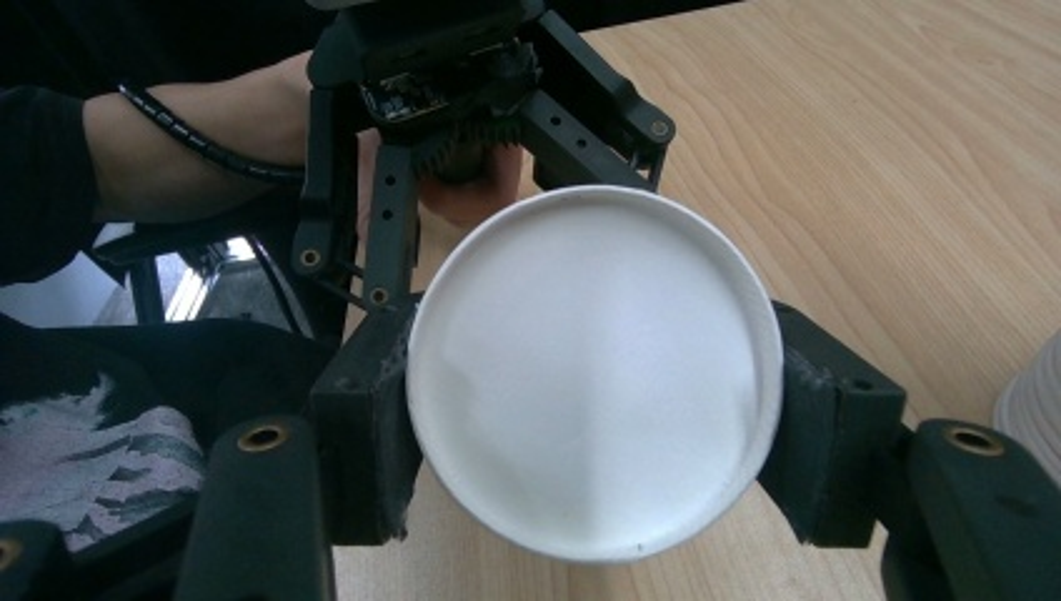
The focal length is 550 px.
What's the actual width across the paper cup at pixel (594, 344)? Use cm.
Best guess: 5.4 centimeters.
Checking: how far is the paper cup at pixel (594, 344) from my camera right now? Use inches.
3.2 inches.
